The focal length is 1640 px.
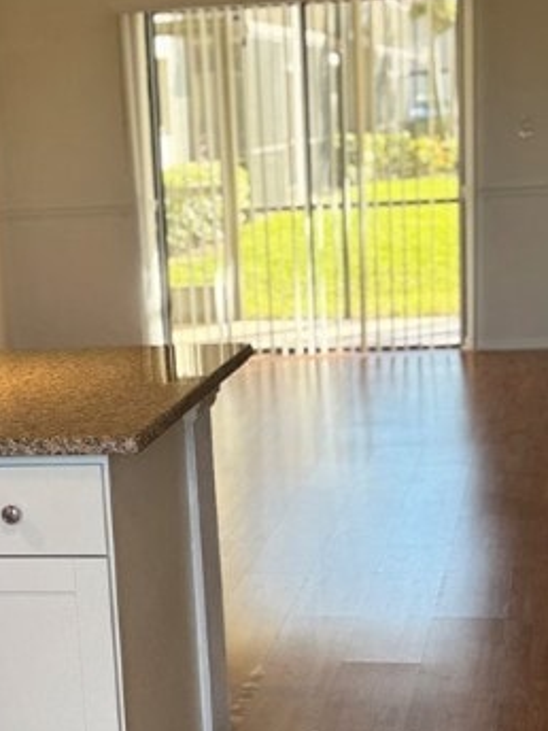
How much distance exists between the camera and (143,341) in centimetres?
982

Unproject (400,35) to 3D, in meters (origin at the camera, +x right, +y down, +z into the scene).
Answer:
(0.69, -1.81, 9.35)

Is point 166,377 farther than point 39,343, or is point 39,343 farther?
point 39,343

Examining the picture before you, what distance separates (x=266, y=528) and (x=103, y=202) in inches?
181

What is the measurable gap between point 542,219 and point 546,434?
2.68 metres

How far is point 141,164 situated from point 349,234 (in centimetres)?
129

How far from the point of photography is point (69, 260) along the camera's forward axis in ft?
32.5

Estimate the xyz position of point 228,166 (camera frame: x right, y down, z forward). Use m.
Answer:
(-0.27, -1.13, 9.58)

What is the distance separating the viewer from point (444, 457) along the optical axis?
6568 millimetres

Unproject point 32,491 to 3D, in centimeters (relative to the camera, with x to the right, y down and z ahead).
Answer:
(-38, 20, 254)

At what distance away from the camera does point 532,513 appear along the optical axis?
5.58 metres

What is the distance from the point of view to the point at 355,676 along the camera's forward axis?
4.00 m

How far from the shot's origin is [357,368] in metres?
9.01

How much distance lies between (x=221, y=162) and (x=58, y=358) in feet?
20.8

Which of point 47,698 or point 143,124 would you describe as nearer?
point 47,698

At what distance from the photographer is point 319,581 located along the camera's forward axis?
4.88 m

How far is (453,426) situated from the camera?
7.24 meters

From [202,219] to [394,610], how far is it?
5.47 meters

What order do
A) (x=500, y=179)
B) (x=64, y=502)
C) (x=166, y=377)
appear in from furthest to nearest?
(x=500, y=179) > (x=166, y=377) > (x=64, y=502)

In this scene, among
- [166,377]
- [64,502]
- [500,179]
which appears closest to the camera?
[64,502]

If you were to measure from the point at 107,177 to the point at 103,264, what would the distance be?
0.51 metres

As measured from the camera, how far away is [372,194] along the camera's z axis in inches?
372

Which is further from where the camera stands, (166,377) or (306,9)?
(306,9)
